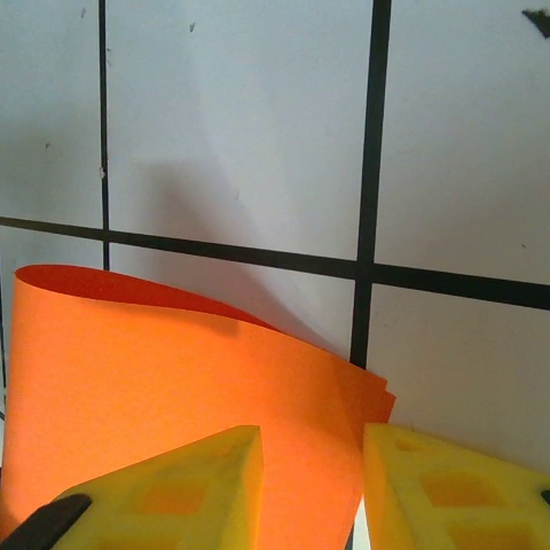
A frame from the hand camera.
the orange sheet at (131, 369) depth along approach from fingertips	1.5 cm.
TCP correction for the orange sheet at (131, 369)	4.1 cm left, then 0.8 cm up.
